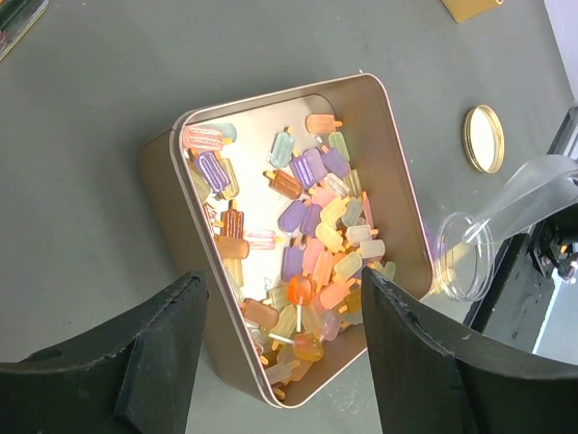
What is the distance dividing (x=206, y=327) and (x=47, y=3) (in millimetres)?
207

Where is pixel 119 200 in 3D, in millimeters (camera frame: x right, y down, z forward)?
(-102, -10, 240)

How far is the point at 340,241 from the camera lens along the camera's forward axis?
1.096 ft

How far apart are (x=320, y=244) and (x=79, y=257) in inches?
6.93

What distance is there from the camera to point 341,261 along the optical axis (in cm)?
33.2

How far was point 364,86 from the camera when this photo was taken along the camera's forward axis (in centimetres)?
31.9

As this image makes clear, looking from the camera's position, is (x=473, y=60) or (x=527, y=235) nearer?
(x=473, y=60)

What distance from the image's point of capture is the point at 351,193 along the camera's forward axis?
35.6cm

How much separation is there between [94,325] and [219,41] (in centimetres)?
20.8

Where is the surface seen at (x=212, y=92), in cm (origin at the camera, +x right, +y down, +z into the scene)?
(-5.4, -8.7, 28.6)

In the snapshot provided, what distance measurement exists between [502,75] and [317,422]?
0.526m

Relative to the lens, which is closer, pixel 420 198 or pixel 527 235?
pixel 420 198

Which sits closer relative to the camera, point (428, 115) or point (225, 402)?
point (225, 402)

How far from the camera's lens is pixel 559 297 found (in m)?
0.643

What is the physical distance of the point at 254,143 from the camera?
11.90 inches

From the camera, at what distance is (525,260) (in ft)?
1.893

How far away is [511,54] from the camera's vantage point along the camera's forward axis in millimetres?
606

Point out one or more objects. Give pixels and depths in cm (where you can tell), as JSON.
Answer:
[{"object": "small clear jar", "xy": [462, 258]}, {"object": "gold tin", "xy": [155, 180], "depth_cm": 23.3}]
